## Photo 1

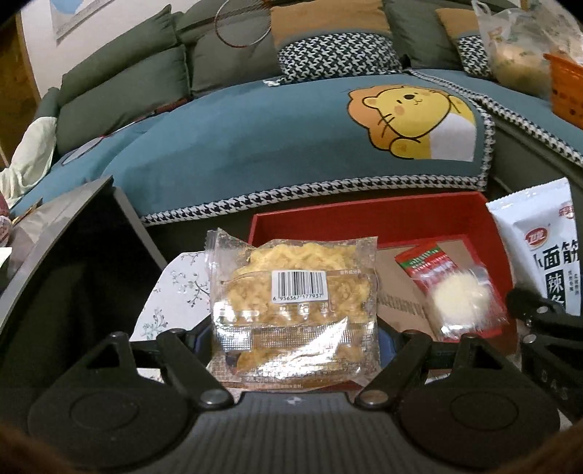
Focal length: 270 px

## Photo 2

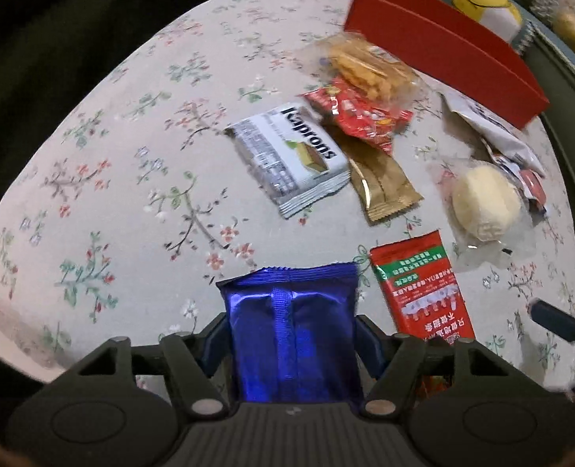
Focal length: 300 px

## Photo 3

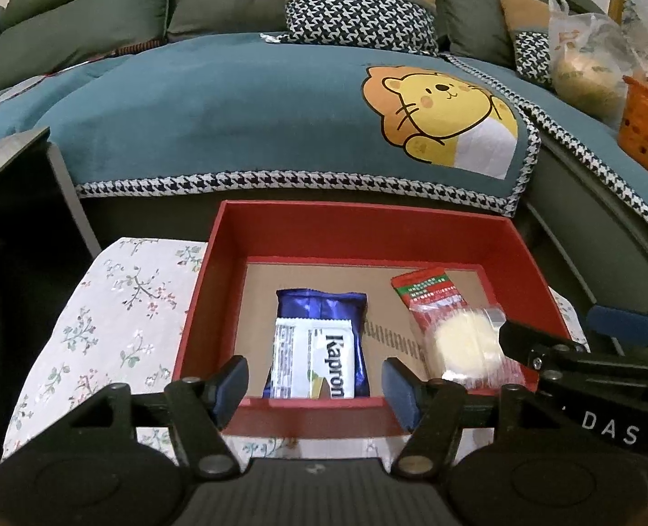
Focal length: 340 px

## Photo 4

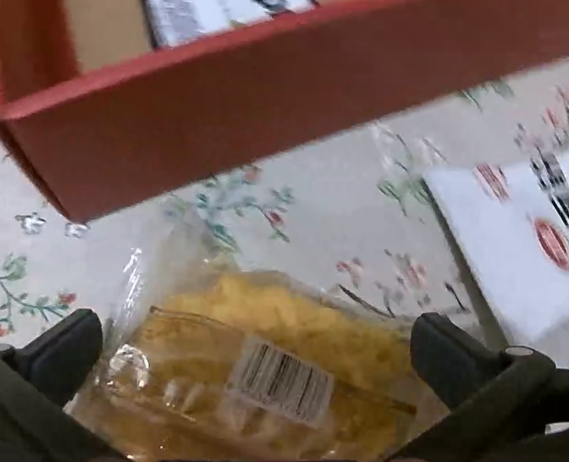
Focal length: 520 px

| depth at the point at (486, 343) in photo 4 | 6.9 inches |
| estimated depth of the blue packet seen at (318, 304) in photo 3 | 11.2 inches |
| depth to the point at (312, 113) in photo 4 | 6.9 inches |
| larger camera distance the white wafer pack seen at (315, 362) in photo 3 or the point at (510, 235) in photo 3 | The point at (510, 235) in photo 3 |
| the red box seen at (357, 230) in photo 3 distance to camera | 12.7 inches |
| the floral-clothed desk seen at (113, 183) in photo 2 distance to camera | 7.1 inches |
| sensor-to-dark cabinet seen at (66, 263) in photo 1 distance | 12.3 inches |
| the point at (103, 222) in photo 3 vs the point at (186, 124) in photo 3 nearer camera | The point at (186, 124) in photo 3 |
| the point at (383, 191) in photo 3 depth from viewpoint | 18.2 inches |
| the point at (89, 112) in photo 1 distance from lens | 33.3 inches |
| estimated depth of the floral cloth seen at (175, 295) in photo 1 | 13.5 inches |
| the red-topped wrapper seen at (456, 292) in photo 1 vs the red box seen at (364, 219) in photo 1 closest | The red-topped wrapper |
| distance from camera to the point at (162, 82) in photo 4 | 5.0 inches |
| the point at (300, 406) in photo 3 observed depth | 6.8 inches |
